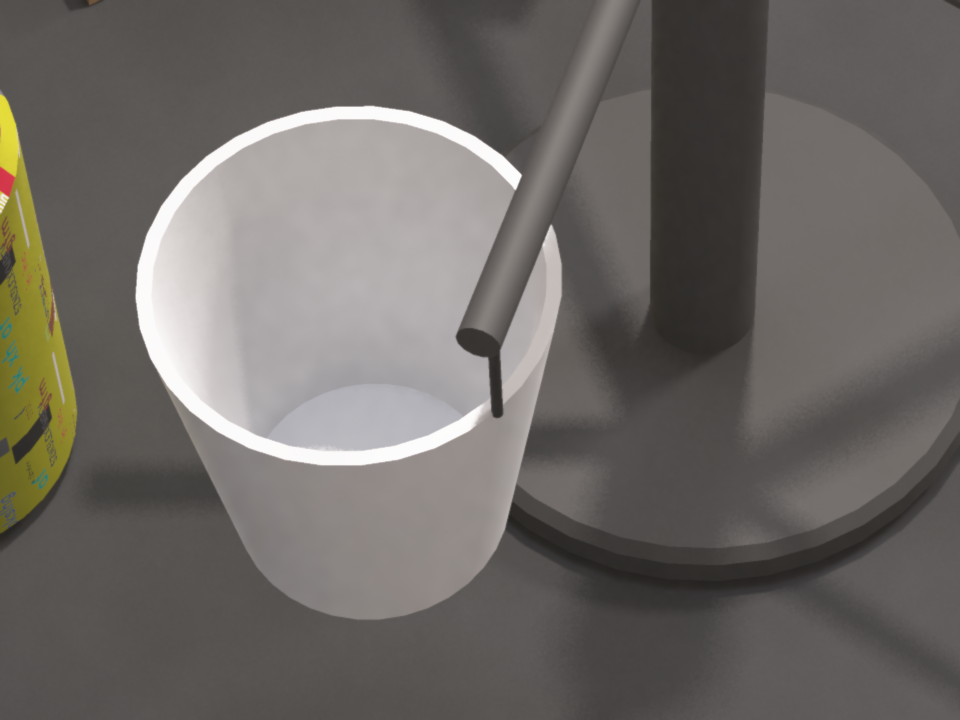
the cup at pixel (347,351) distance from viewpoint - 36in
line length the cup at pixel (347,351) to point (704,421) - 6in
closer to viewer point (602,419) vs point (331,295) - point (331,295)
